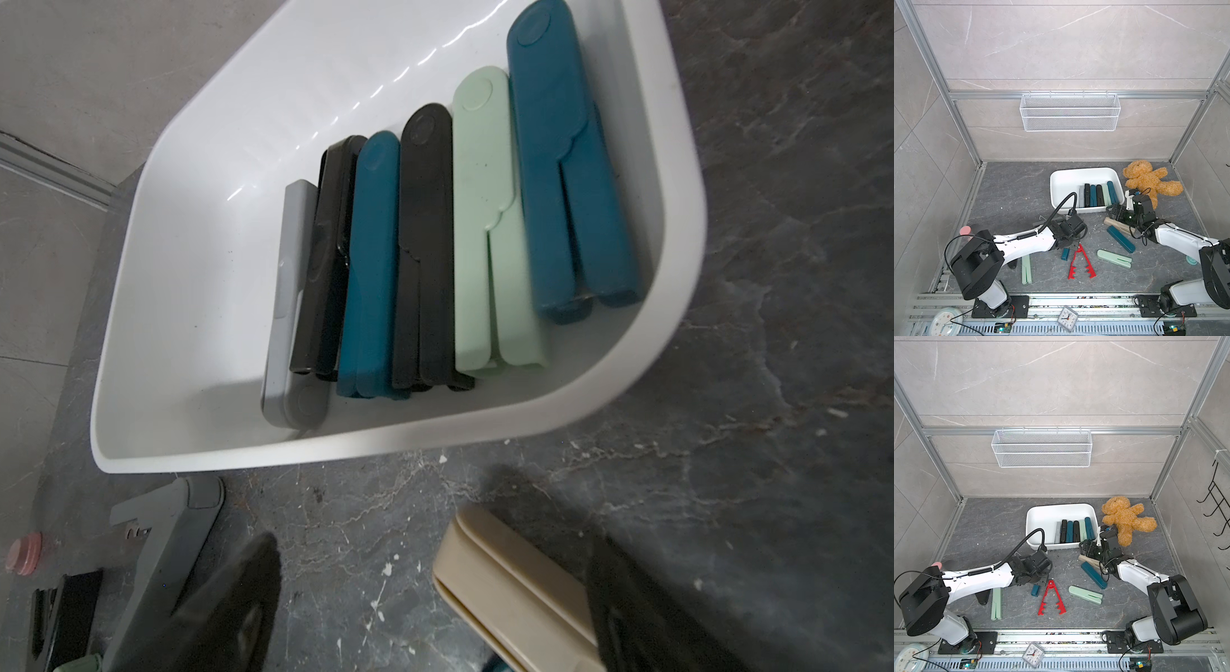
the white storage box @ (673, 232) side-to-side offset from the gripper axis ... Right 5.3 cm
the beige pliers @ (513, 593) relative offset (hand frame) ... Right 2.6 cm / down 4.6 cm / forward 1.8 cm
gripper advance needed to reach the white storage box @ (673, 232) ... 2.4 cm
